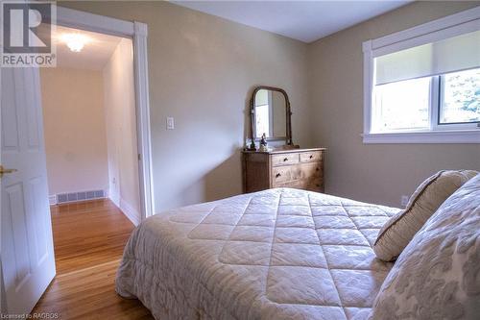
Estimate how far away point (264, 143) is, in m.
3.109
